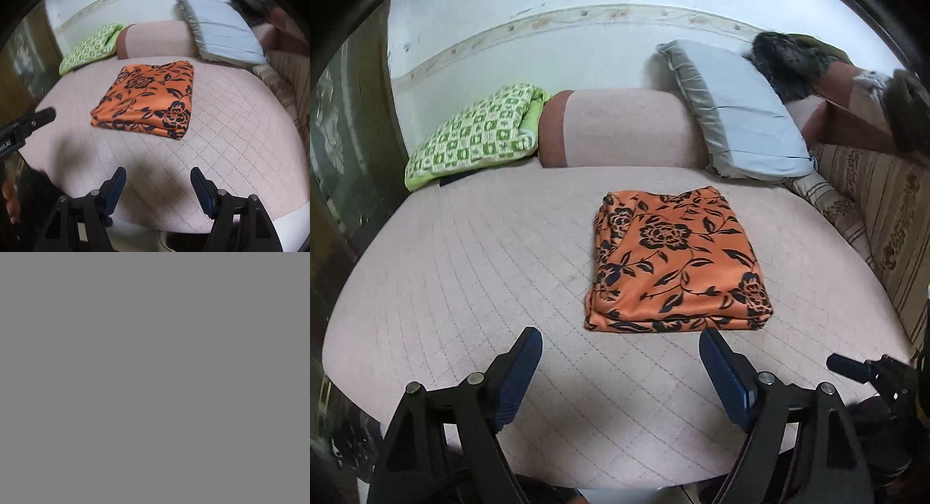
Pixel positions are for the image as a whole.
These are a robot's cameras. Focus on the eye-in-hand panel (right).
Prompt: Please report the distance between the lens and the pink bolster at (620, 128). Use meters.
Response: Around 0.610 m

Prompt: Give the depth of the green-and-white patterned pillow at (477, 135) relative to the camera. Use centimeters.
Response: Around 52.4 cm

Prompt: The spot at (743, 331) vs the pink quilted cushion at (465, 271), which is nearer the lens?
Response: The spot at (743, 331)

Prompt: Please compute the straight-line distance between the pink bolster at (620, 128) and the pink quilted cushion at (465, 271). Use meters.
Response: Around 0.551 m

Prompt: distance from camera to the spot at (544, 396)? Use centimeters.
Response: Around 21.5 cm

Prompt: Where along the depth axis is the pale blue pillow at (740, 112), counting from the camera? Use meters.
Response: Around 0.492 m

